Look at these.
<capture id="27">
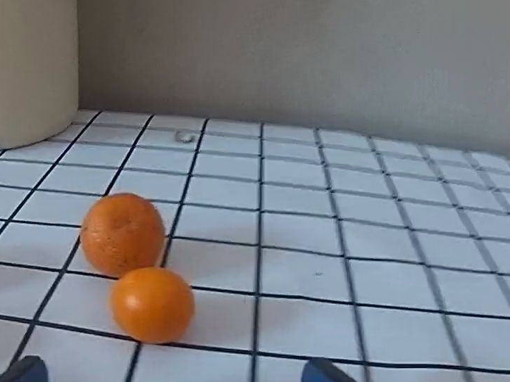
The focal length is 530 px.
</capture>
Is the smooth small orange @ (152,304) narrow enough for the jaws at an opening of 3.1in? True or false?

True

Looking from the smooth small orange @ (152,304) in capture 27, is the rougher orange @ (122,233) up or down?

Up

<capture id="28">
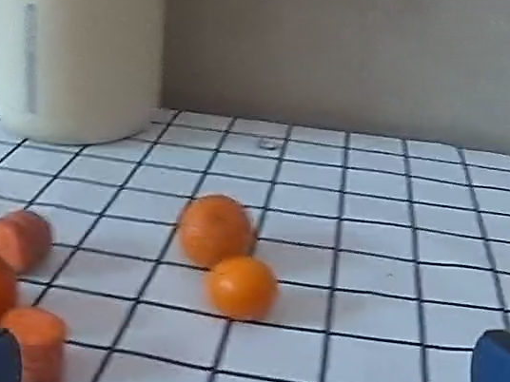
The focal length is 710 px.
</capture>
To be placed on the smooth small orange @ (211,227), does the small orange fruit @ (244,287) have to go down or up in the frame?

Up

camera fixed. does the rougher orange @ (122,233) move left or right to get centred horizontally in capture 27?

Right

